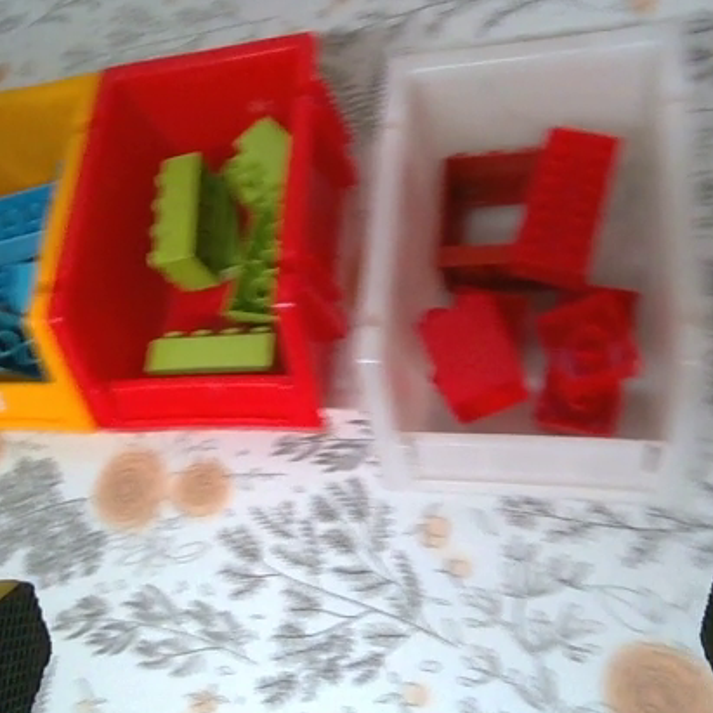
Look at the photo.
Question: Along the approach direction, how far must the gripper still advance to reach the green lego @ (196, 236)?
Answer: About 0.259 metres

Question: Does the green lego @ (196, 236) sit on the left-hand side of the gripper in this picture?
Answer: Yes

